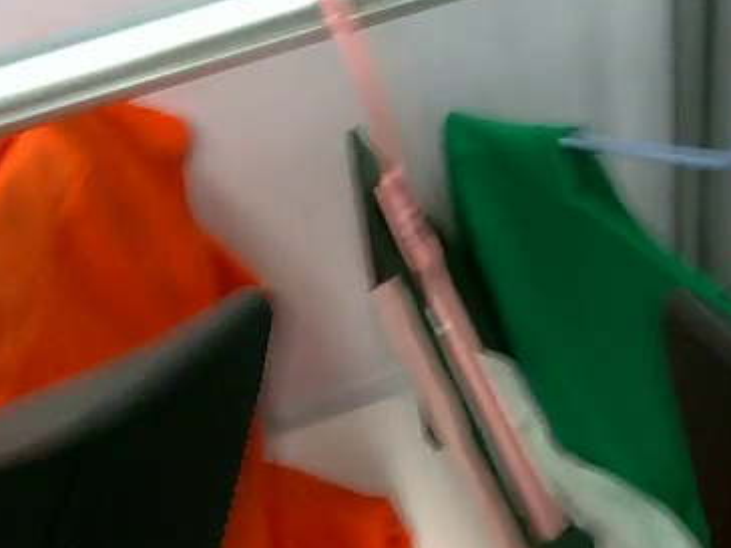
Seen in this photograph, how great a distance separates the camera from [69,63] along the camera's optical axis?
0.188m

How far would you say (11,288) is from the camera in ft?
1.023

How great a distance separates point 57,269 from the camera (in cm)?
34.4

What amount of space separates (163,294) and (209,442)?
32.8 cm

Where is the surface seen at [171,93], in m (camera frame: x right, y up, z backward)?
(-0.113, 0.107, -0.473)

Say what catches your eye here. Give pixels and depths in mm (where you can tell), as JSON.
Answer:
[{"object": "green t-shirt", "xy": [627, 306], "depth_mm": 358}, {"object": "pink hanger", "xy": [452, 324]}]

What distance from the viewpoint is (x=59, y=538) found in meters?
0.081

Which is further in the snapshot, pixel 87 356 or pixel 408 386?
pixel 408 386

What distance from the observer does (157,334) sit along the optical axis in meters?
0.414

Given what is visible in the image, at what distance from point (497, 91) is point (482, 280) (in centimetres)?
13.8

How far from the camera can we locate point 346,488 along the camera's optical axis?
62.4 centimetres

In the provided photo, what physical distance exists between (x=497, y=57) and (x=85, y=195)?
26.6 cm

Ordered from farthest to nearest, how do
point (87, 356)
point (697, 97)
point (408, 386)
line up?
point (408, 386) → point (697, 97) → point (87, 356)

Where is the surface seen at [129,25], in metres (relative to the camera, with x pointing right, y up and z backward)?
(-0.055, 0.058, -0.187)

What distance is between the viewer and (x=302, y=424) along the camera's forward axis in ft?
2.354

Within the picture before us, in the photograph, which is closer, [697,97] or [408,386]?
[697,97]

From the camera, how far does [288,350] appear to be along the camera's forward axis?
26.12 inches

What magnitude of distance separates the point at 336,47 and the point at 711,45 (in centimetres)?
24.7
